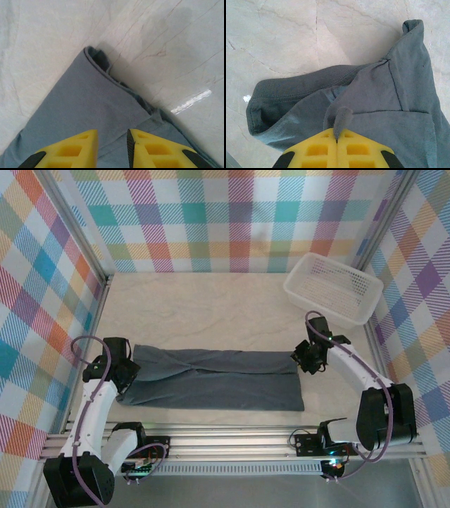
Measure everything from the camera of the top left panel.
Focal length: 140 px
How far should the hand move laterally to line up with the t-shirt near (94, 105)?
1.9 centimeters left

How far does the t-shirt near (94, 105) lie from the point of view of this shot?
14.9 centimeters

